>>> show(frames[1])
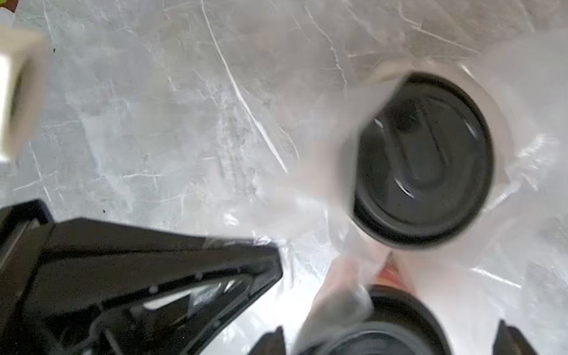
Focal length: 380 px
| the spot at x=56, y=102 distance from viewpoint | 0.535 m |
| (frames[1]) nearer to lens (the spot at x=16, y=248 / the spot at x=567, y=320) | the spot at x=16, y=248 |
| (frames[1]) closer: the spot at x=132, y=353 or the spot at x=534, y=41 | the spot at x=132, y=353 |
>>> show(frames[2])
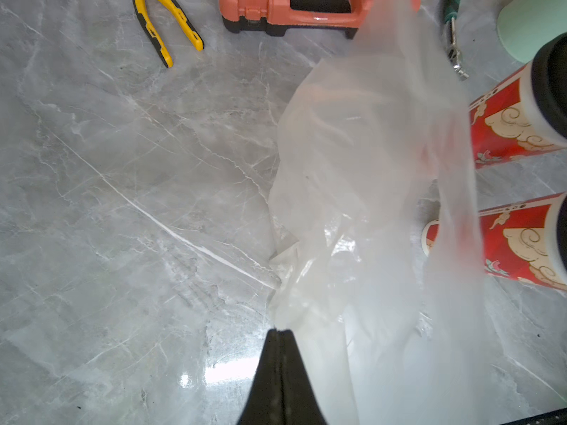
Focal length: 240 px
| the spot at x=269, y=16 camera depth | 0.304 m |
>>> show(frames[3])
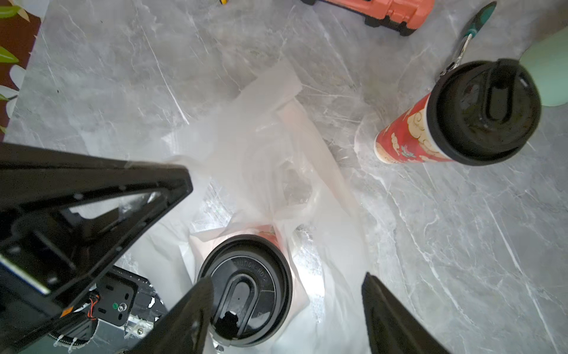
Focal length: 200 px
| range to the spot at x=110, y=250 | 0.104 m |
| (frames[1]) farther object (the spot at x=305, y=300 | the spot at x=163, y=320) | the spot at x=305, y=300 |
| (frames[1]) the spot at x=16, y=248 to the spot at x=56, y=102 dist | 0.411 m |
